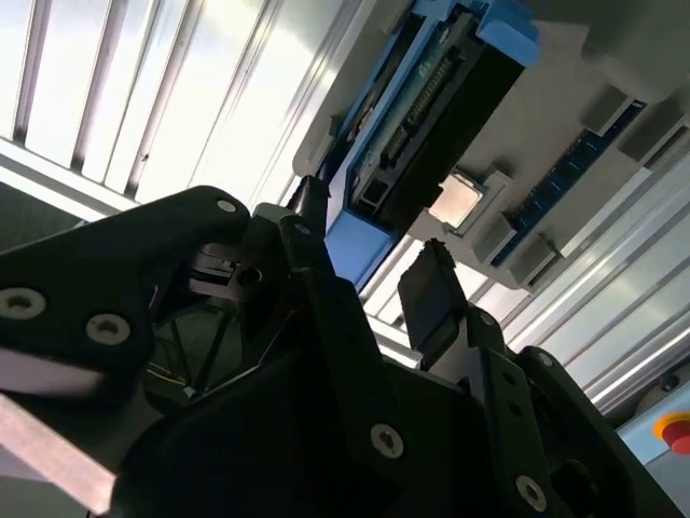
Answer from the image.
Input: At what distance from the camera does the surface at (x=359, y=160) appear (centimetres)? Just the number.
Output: 16.7
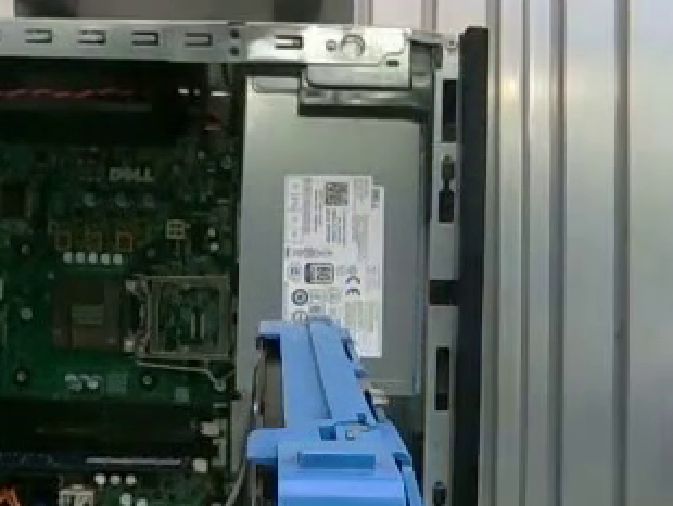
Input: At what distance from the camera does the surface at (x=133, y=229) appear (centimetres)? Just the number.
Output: 50.1
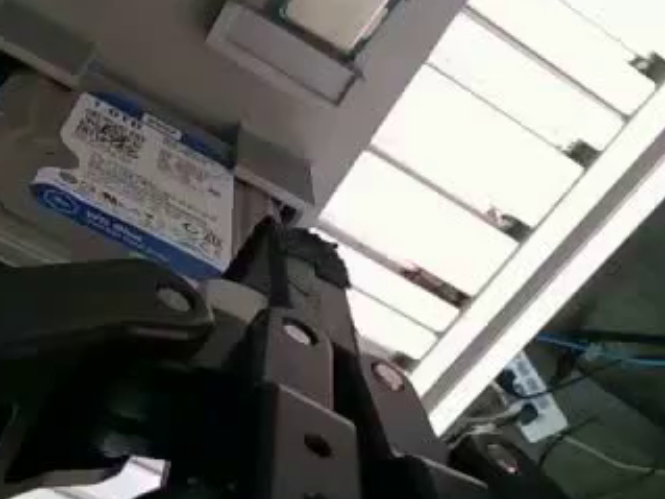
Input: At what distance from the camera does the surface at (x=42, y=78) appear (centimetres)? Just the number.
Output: 27.1
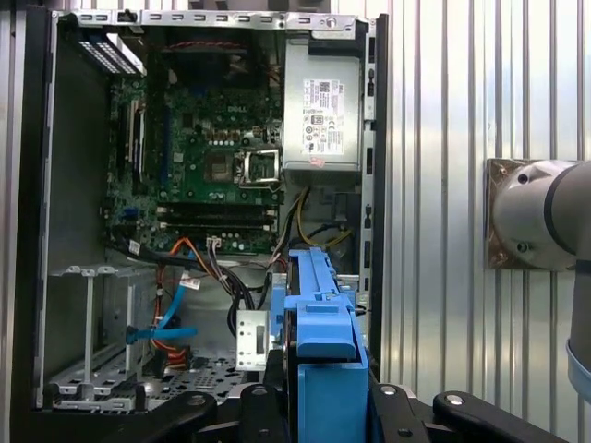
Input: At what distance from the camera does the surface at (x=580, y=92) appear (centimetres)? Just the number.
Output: 53.2
